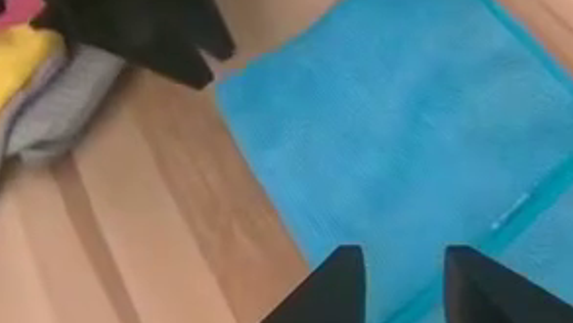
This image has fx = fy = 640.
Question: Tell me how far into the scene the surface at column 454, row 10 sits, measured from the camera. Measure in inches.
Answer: Maybe 12.5 inches.

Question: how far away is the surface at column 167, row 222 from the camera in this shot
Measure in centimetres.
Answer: Its depth is about 33.9 centimetres.

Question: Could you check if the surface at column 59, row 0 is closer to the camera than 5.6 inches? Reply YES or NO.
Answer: NO

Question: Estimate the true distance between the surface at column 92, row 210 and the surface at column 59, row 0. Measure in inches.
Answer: roughly 5.1 inches

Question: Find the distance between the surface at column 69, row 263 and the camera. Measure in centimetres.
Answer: Estimated at 35.4 centimetres.

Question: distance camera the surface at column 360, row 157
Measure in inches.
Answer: I'd estimate 12.1 inches.

